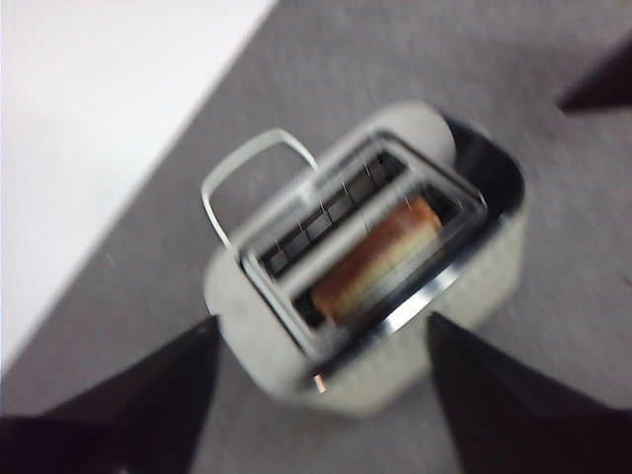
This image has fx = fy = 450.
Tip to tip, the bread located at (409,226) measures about 11.0 cm.
